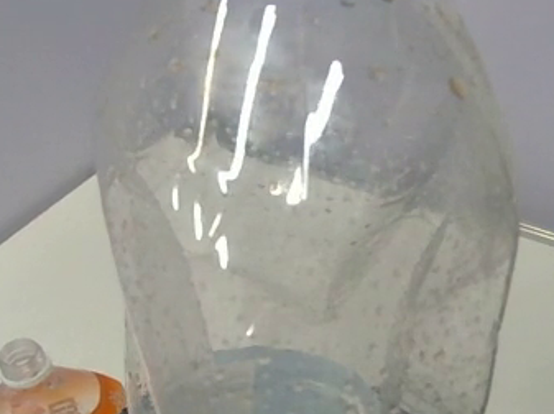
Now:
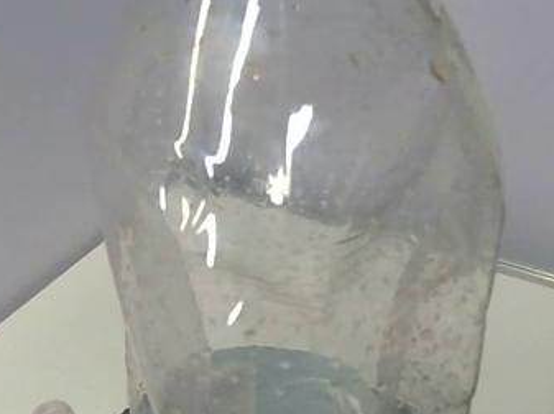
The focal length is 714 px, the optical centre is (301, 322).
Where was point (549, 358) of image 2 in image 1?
[535, 313]
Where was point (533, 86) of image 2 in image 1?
[528, 30]
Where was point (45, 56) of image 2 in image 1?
out of view
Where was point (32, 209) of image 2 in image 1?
[3, 147]
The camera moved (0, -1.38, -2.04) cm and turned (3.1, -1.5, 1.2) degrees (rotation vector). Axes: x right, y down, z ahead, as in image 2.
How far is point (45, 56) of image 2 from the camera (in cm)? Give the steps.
Match in image 1: out of view, so can't triangulate
Depth ≈ 78.2 cm
